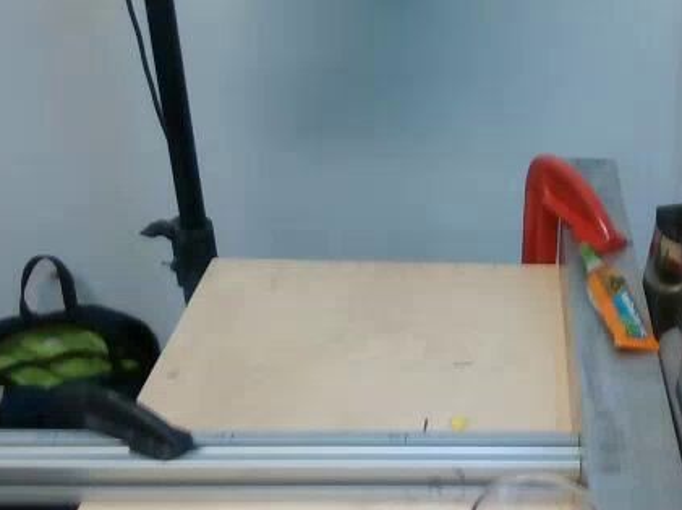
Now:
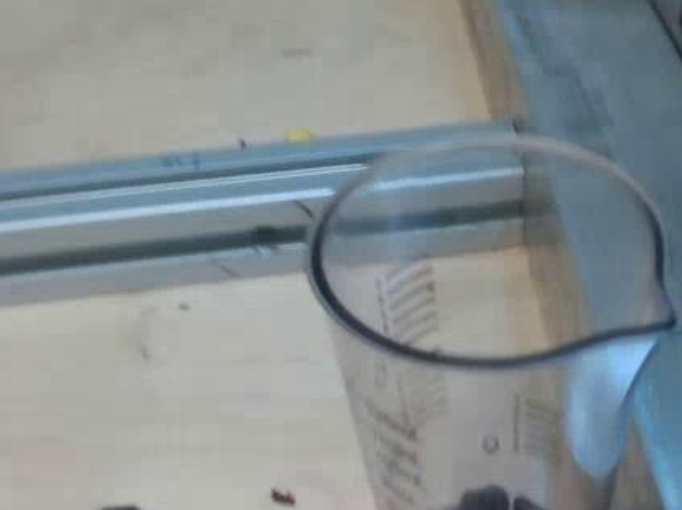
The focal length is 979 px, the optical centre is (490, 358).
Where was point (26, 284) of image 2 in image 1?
[308, 494]
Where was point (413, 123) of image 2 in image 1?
[525, 418]
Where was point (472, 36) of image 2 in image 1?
[567, 366]
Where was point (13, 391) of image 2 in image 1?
out of view
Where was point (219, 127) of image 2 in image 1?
[413, 408]
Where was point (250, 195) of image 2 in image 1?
[431, 461]
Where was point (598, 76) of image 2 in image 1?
[623, 420]
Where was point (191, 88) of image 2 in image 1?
[399, 380]
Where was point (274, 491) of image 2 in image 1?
out of view
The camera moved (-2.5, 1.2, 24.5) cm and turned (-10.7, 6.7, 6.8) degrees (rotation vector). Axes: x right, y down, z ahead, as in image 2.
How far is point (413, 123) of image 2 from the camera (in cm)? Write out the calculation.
In image 1: (525, 418)
Lens distortion: small
With the camera's turn undone = (525, 418) rotated by (10.7, -6.7, -6.8) degrees = (406, 237)
Shift in y = 237 - 123 = 114 px
Pixels from centre = 237 - 358 = -121 px
Depth = (focal length * move down - pixels from centre * move ahead) / shift = (979 * 1.2 - (-121) * 24.5) / 114 = (1174.8 - (-2964.5)) / 114 = 4139.3 / 114 = 36.3 cm
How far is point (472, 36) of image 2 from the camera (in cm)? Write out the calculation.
In image 1: (567, 366)
Lens distortion: small
With the camera's turn undone = (567, 366) rotated by (10.7, -6.7, -6.8) degrees = (442, 179)
Shift in y = 179 - 36 = 143 px
Pixels from centre = 179 - 358 = -179 px
Depth = (focal length * move down - pixels from centre * move ahead) / shift = (979 * 1.2 - (-179) * 24.5) / 143 = (1174.8 - (-4385.5)) / 143 = 5560.3 / 143 = 38.9 cm
